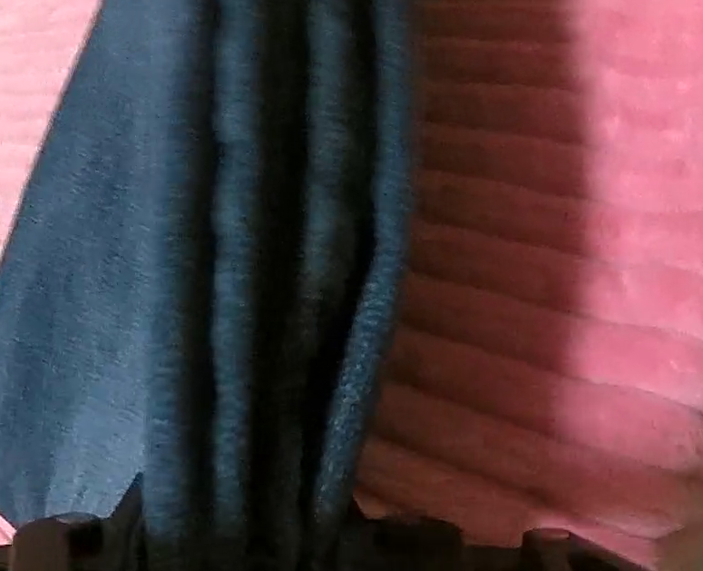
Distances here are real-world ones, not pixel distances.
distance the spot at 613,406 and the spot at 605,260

Around 3.9 cm, point to point.

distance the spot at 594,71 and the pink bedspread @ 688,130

Around 3.5 cm, point to point.

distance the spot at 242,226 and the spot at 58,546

Around 6.1 cm, point to point.

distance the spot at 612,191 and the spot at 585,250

Around 1.9 cm, point to point.

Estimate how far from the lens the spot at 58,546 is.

About 8.9 cm.

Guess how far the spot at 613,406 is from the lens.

Roughly 16.8 cm.

